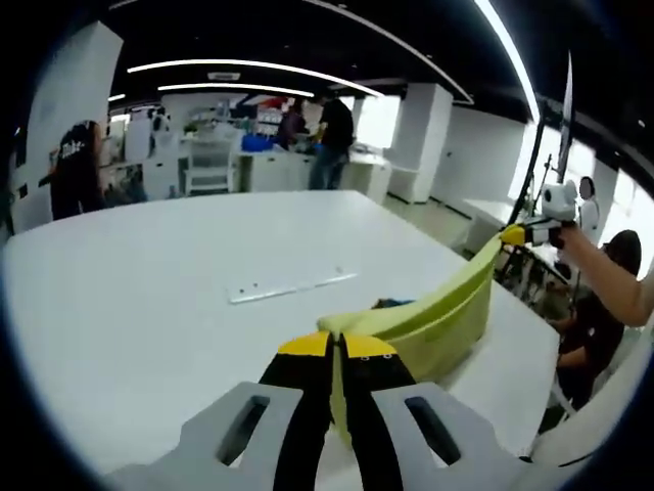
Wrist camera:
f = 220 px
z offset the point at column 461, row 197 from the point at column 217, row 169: 7 ft
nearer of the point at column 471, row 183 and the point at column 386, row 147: The point at column 471, row 183
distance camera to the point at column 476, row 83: 8 ft
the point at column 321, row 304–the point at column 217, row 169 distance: 6 ft
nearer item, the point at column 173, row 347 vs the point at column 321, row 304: The point at column 173, row 347
